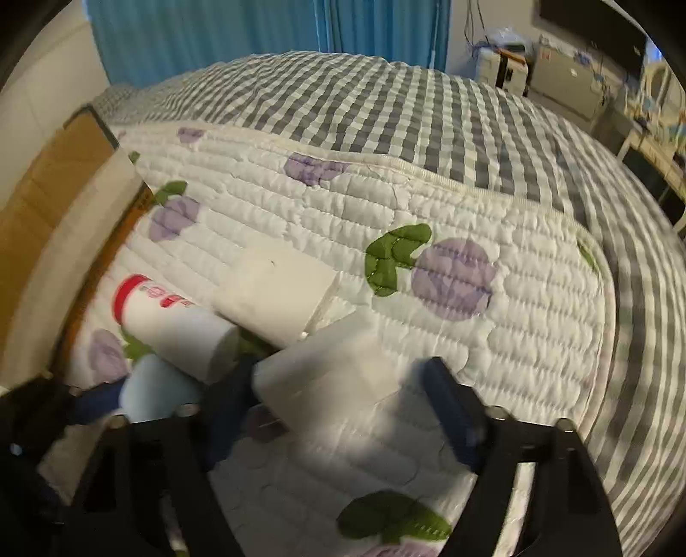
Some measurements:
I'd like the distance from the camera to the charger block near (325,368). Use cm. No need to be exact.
9 cm
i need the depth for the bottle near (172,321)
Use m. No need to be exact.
0.11 m
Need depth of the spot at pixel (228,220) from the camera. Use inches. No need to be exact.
6 in
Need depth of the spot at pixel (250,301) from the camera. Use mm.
120 mm
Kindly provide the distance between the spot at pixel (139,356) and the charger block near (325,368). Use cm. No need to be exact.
12 cm
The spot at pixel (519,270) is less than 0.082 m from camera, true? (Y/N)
N
